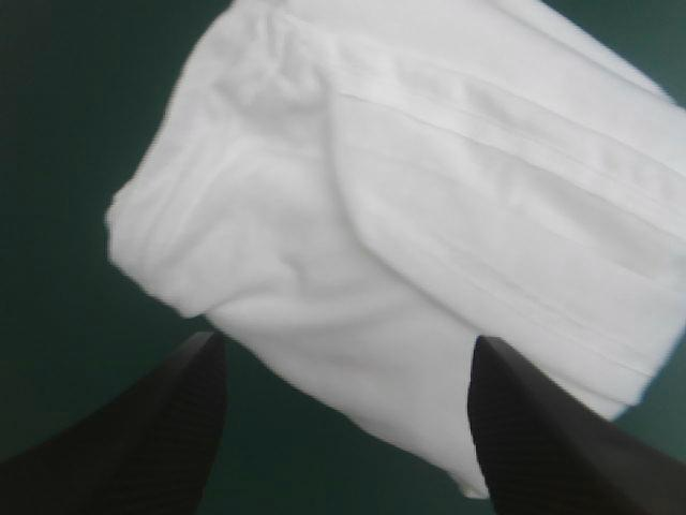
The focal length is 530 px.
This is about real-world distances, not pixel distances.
So how far is the spot at [57, 140] from the spot at [562, 349]? No need to be exact. Say it as you would aloud.

three hundred four millimetres

Quick one: depth of the T-shirt near [407, 204]? No need to be exact. Say it as you would aloud. Don't guess: give "None" if it isn't shown.

two hundred thirty-six millimetres

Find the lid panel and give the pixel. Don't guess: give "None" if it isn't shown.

None

